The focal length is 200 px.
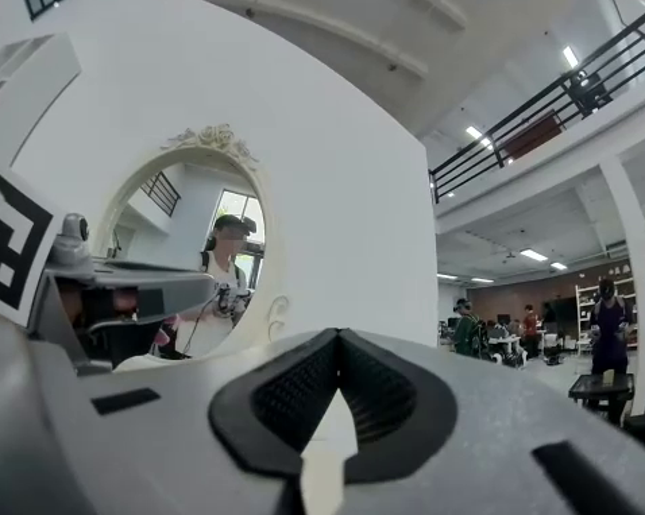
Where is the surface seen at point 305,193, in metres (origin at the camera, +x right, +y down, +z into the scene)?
(-0.054, -0.196, 0.602)

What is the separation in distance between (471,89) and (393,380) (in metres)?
4.86

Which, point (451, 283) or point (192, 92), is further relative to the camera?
point (451, 283)

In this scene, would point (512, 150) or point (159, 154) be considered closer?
point (159, 154)

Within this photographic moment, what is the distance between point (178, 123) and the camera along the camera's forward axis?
474 millimetres

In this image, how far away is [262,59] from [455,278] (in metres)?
6.23

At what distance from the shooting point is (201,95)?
512 millimetres

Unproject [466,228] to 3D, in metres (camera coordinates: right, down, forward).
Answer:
(2.236, -0.407, 2.690)

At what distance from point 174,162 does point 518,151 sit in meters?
3.58

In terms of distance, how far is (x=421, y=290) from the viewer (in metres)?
0.73

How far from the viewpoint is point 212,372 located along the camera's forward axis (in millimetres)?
70

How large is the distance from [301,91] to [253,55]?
0.31 meters

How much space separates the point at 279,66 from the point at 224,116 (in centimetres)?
45.2

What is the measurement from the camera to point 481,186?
86.60 inches

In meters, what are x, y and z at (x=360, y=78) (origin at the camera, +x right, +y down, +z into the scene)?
(0.776, -3.865, 3.347)

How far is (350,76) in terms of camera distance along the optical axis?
10.937ft

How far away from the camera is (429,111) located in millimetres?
3327

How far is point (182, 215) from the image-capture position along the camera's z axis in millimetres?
508

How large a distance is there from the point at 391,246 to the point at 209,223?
599mm

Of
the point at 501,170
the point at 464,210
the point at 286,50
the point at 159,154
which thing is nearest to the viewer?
the point at 159,154

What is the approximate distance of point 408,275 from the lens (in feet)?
2.34

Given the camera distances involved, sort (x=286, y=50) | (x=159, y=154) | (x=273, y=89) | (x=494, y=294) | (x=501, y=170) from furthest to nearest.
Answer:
(x=494, y=294), (x=501, y=170), (x=286, y=50), (x=273, y=89), (x=159, y=154)

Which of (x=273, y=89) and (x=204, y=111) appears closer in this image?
(x=204, y=111)
